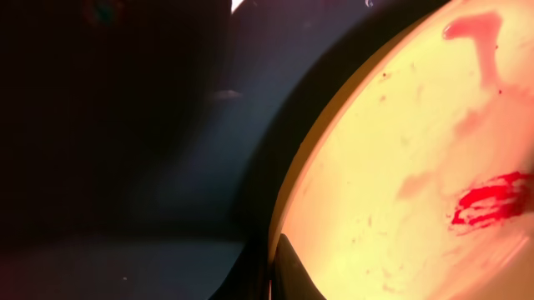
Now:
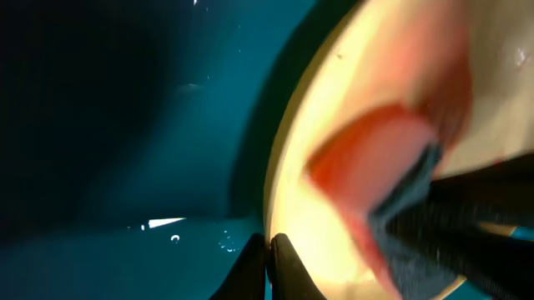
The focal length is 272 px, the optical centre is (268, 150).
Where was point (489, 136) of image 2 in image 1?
out of view
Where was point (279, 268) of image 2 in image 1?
on the gripper
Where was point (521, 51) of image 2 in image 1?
out of view
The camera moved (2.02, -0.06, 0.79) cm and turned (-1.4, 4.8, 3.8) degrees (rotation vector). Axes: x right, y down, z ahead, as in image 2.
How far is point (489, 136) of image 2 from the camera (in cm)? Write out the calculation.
In image 1: out of view, so can't triangulate
Estimated depth: about 13.7 cm
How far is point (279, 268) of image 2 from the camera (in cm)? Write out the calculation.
In image 1: it moves with the camera, so can't triangulate
Estimated depth: about 6.8 cm
